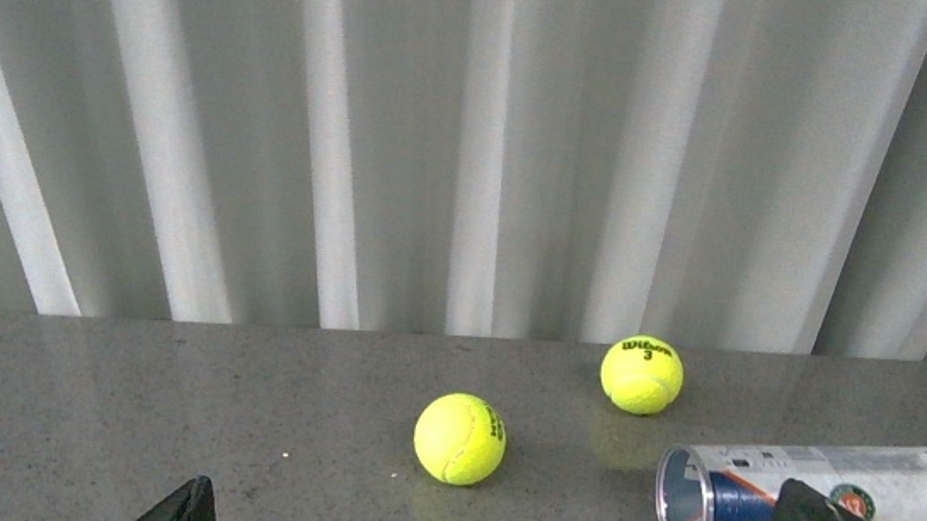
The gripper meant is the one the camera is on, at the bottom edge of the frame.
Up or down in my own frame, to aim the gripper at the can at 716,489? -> down
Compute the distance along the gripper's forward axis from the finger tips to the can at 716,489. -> 0.248 m
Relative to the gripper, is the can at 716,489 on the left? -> no
